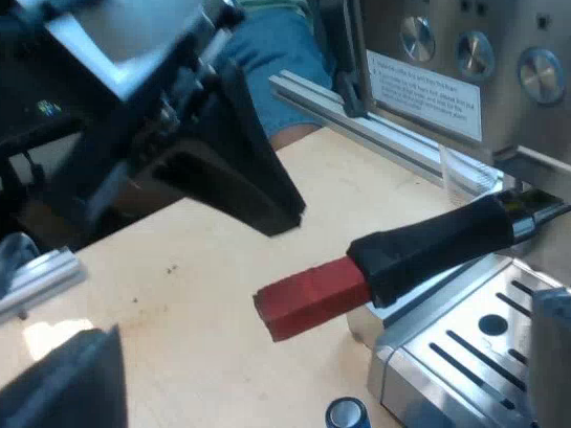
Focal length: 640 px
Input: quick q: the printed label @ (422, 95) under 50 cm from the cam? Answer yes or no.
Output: Yes.
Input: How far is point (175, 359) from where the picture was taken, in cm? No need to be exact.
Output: 53 cm, roughly.
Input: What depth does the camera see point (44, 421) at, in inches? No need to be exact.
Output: 3 in from the camera.
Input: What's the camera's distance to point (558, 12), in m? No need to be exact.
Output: Somewhere near 0.20 m.
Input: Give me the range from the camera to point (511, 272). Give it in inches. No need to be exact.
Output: 18 in, roughly.
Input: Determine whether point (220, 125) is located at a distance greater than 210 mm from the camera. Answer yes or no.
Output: Yes.
